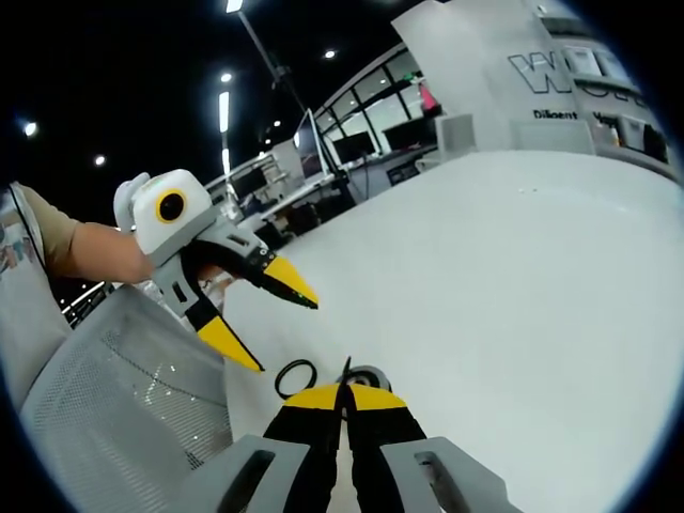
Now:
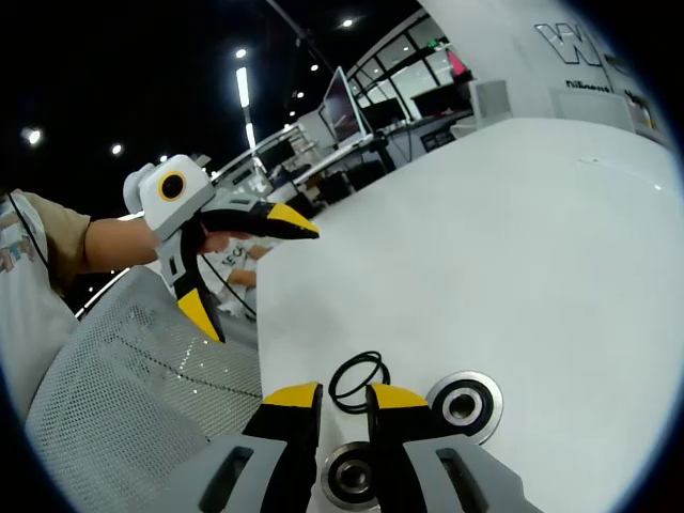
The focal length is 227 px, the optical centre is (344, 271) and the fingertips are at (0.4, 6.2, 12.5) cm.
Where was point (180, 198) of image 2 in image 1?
[178, 221]
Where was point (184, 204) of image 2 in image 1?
[182, 228]
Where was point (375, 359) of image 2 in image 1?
[309, 363]
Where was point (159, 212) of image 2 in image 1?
[155, 234]
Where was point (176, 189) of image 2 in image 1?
[175, 210]
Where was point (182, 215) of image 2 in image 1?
[179, 239]
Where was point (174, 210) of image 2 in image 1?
[171, 233]
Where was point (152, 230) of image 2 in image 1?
[146, 253]
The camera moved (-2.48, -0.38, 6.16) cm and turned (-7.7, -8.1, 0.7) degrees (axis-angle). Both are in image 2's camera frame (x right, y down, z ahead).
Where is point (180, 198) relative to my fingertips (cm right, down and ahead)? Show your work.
Match in image 1: (178, 221)
Lens distortion: too large to triangulate
Depth by eye ≈ 16.7 cm
Right of the camera ≈ -15.8 cm
Down from the camera ≈ -7.0 cm
From the fingertips = (right, down, depth) - fingertips = (-15.8, -7.0, 16.7) - (0.4, 6.2, 12.5) = (-16.2, -13.2, 4.2) cm
If I closed now, would that point be between the fingertips? no
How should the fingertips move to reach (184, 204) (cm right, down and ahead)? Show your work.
Match in image 1: (182, 228)
Lens distortion: too large to triangulate
Depth by eye ≈ 17.3 cm
Right of the camera ≈ -15.6 cm
Down from the camera ≈ -6.5 cm
From the fingertips = (right, down, depth) - fingertips = (-15.6, -6.5, 17.3) - (0.4, 6.2, 12.5) = (-16.0, -12.7, 4.8) cm
If I closed now, would that point be between the fingertips? no
